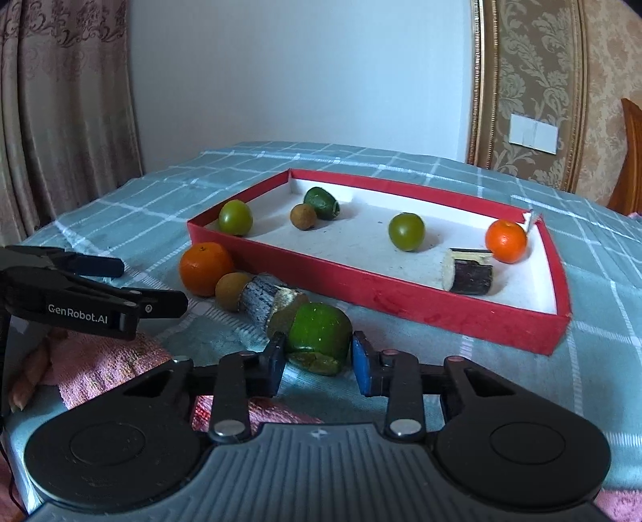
1. Let me know the depth of the spot at pixel (398, 250). Use mm. A rough figure will do. Reply in plain English.
The distance between the lens and the spot at pixel (398, 250) is 269 millimetres.
2. Report the depth value at the spot at pixel (87, 176). Use mm. A rough figure will do. Reply in plain English.
The camera sees the spot at pixel (87, 176) at a depth of 839 millimetres.
3. What's the range from the camera to the spot at pixel (530, 284), in mm? A rough figure will do. Reply in plain English.
The camera is separated from the spot at pixel (530, 284) by 219 millimetres.
4. distance from camera to the spot at pixel (386, 42), in mm? A rough figure will do. Reply in plain English.
From the lens, the spot at pixel (386, 42) is about 693 millimetres away.
5. Find the real distance, not the image one, between the spot at pixel (87, 176) and the spot at pixel (287, 128). Use mm. A rough figure will do. Reply in plain English.
As the crow flies, the spot at pixel (87, 176) to the spot at pixel (287, 128) is 778 millimetres.
6. How far does the spot at pixel (386, 42) sit from the spot at pixel (530, 284), in mm? A rough figure will do. Reply in plain English.
The distance of the spot at pixel (530, 284) from the spot at pixel (386, 42) is about 835 millimetres.
7. Is the spot at pixel (287, 128) further away from the camera than the spot at pixel (215, 247)?
Yes.
8. If I'm looking through this camera, how far away is the spot at pixel (168, 163), in mm? A rough figure will do. Reply in plain English.
The distance between the lens and the spot at pixel (168, 163) is 1067 millimetres.
